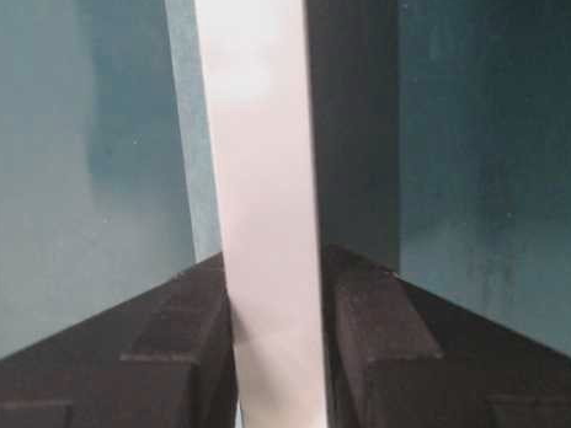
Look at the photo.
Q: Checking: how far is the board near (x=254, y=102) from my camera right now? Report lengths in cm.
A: 11.4
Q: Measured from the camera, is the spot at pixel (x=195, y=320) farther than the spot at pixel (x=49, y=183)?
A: No.
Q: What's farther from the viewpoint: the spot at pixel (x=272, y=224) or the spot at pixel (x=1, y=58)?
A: spot at pixel (x=1, y=58)
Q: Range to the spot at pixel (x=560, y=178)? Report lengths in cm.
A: 16.3
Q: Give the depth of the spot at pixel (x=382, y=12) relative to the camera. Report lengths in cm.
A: 15.1
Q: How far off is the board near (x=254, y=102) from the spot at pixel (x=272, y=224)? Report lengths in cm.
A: 1.9
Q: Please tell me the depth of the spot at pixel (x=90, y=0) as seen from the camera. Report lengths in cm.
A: 15.3
